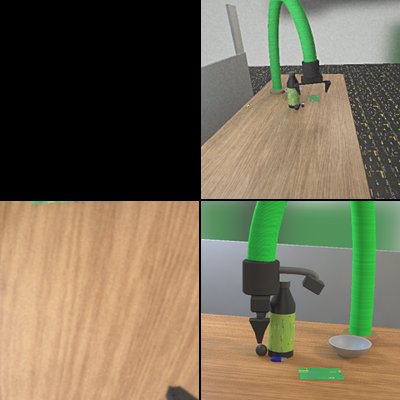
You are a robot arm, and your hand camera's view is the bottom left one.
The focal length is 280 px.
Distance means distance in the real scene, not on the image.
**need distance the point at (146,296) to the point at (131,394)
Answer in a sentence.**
The real-world distance between the point at (146,296) and the point at (131,394) is approximately 9.2 centimetres.

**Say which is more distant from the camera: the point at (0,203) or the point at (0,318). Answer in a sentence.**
Comparing how far the point at (0,203) and the point at (0,318) are from the camera, the farther is the point at (0,318).

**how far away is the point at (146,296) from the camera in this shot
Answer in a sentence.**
The estimated depth of the point at (146,296) from the camera is 19.0 centimetres.

